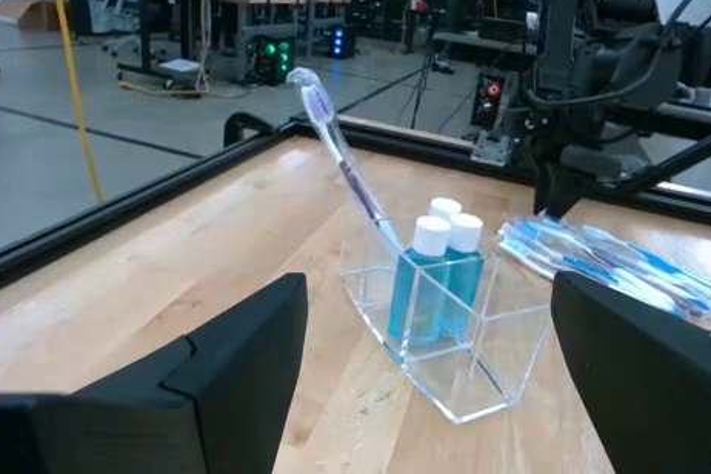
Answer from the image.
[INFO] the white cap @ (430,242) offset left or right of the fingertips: Right 2 cm
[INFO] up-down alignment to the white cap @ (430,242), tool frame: Down 8 cm
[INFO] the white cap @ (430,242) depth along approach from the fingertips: 20 cm
